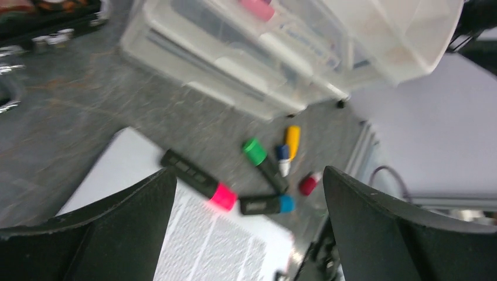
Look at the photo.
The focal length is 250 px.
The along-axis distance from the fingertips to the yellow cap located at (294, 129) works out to 210 millimeters.
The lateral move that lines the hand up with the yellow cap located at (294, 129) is 75 millimeters to the right.
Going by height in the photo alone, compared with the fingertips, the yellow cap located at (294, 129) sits higher.
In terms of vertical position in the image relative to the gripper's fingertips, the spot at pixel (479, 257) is further down.
